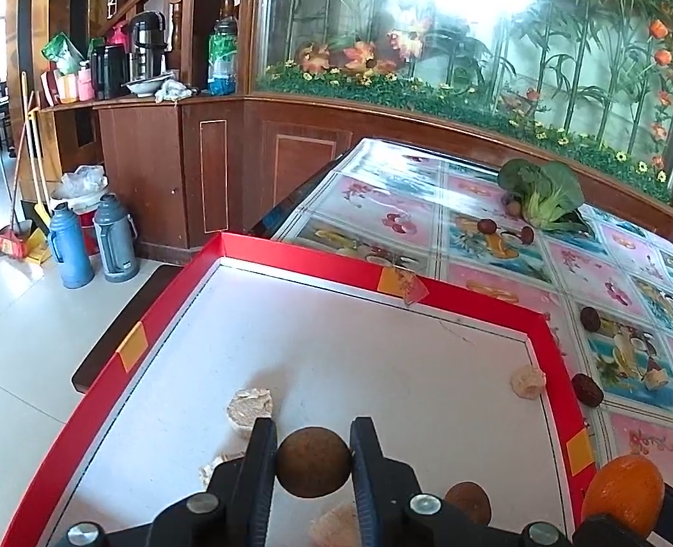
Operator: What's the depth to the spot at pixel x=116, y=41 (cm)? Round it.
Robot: 135 cm.
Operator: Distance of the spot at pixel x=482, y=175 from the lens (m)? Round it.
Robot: 0.65 m.
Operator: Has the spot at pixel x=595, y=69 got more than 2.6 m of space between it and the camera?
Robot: No.
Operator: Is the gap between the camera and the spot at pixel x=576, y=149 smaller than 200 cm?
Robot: Yes.
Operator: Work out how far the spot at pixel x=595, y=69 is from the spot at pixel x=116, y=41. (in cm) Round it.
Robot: 195 cm.
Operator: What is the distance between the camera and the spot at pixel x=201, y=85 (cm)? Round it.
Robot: 135 cm.
